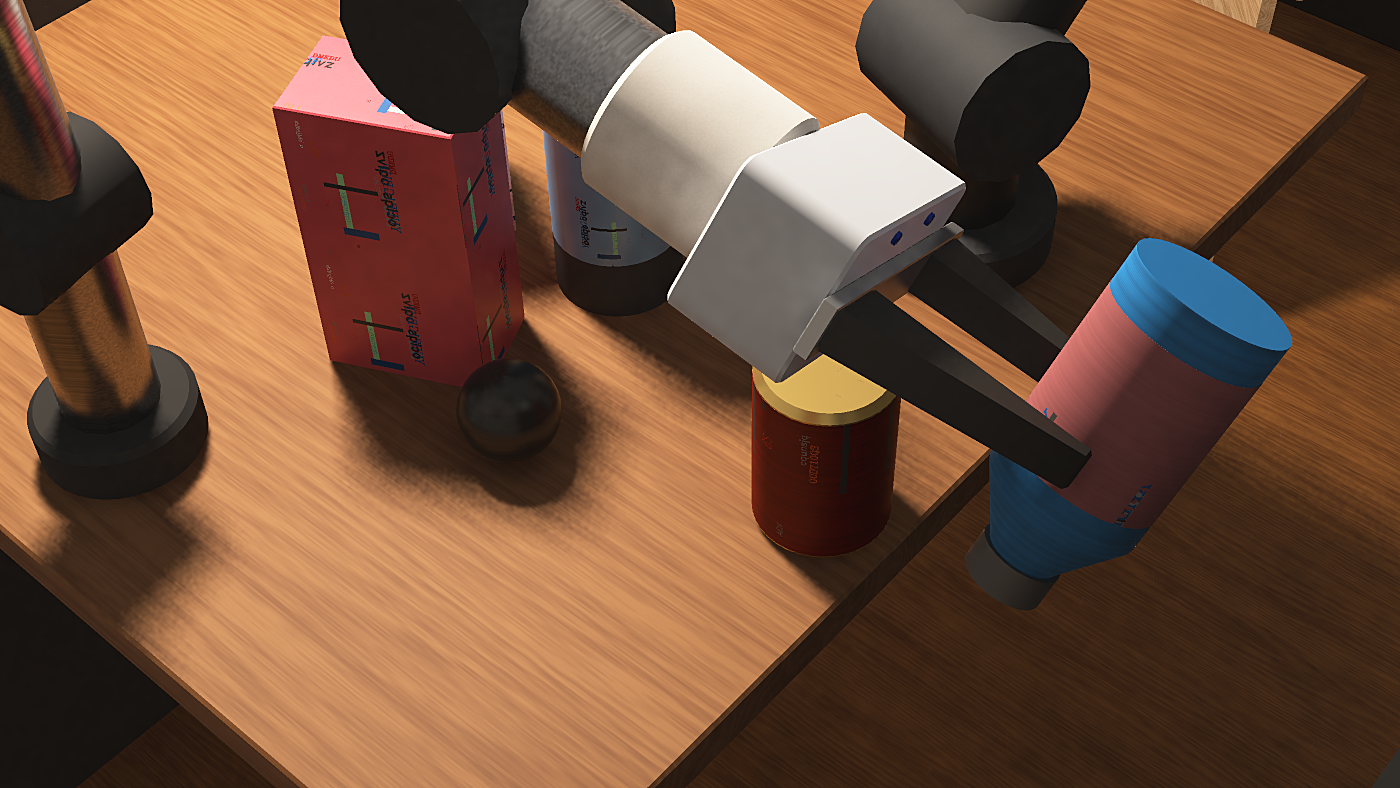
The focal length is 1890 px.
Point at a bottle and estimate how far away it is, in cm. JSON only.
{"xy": [1131, 415], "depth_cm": 58.7}
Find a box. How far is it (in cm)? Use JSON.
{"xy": [399, 225], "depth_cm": 98.8}
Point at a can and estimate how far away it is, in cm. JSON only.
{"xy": [822, 458], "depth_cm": 92.1}
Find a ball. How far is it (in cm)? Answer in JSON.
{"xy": [508, 410], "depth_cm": 99.1}
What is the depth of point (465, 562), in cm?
98.5
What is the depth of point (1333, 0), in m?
2.49
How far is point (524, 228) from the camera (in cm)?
116.2
